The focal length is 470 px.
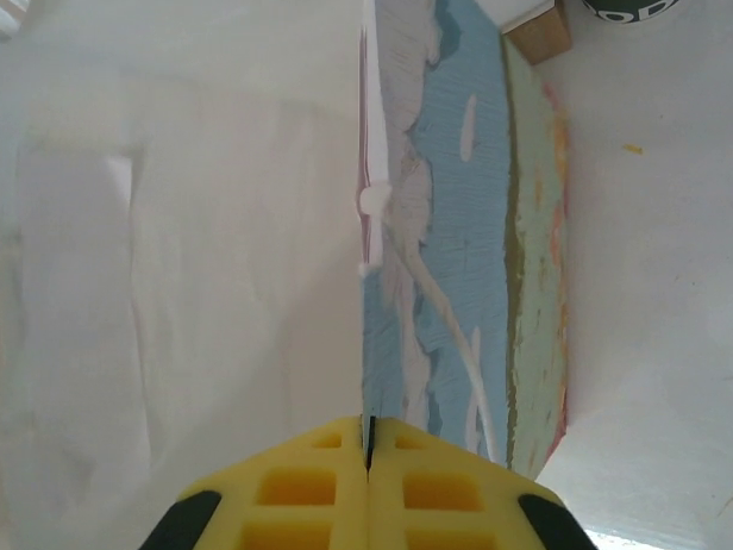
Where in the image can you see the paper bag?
[199, 225]

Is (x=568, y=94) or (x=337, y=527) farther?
(x=568, y=94)

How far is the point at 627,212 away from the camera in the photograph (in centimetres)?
29.4

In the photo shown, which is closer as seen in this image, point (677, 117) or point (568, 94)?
point (677, 117)

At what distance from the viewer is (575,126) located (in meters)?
0.308

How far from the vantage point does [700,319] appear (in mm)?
275

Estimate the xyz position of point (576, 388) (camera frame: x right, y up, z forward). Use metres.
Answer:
(0.139, -0.075, 0.310)

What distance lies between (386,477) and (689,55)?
0.322 m

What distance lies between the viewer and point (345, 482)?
0.219ft

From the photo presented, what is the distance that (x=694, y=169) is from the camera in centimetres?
27.5

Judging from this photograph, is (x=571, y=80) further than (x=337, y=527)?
Yes

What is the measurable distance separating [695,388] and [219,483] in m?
0.304

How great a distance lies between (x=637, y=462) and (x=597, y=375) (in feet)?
0.187

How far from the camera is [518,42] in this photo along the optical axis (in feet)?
0.957

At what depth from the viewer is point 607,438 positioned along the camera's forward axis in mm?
302

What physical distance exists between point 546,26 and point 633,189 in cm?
11.4

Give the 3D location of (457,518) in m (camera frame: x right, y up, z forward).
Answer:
(0.011, -0.031, 0.059)

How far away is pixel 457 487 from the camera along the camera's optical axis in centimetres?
7.1
